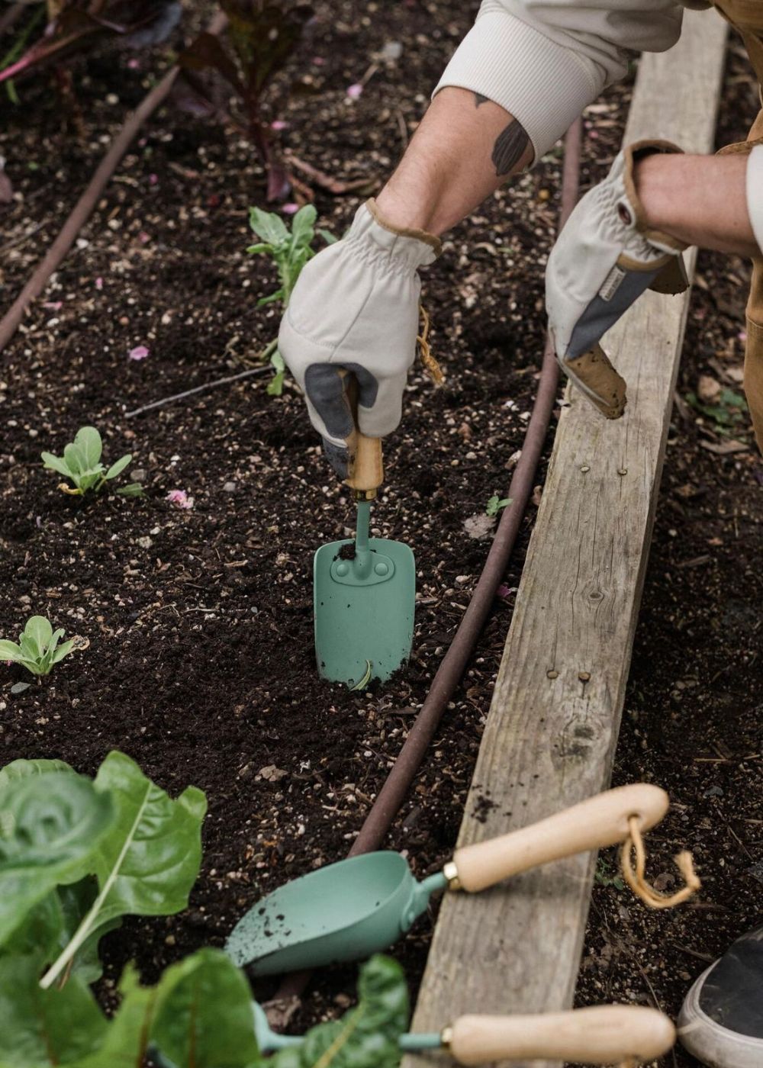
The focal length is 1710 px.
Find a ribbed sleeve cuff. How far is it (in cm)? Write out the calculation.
Pixel: (525, 76)
Edge pixels: (463, 40), (583, 108)
Apparent size = sqrt((583 - 463)^2 + (108 - 40)^2) = 138 px
Real size: about 10.5 cm
Depth = focal length * real size / apparent size = 1710 * 10.5 / 138 = 130.1 cm
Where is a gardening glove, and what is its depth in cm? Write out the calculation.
Pixel: (357, 328)
Edge pixels: (331, 464), (374, 202)
Apparent size = sqrt((374 - 331)^2 + (464 - 202)^2) = 266 px
Real size: about 19.6 cm
Depth = focal length * real size / apparent size = 1710 * 19.6 / 266 = 126.0 cm
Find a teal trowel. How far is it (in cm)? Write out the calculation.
Pixel: (362, 587)
Edge pixels: (354, 379), (360, 686)
Apparent size = sqrt((360 - 354)^2 + (686 - 379)^2) = 307 px
Real size: about 25.1 cm
Depth = focal length * real size / apparent size = 1710 * 25.1 / 307 = 139.8 cm
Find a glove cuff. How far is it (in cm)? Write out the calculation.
Pixel: (635, 199)
Edge pixels: (639, 141), (658, 248)
Apparent size = sqrt((658 - 639)^2 + (248 - 141)^2) = 109 px
Real size: about 7.5 cm
Depth = focal length * real size / apparent size = 1710 * 7.5 / 109 = 117.7 cm
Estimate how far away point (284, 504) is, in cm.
155.5
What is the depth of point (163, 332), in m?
1.747
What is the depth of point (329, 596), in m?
1.403
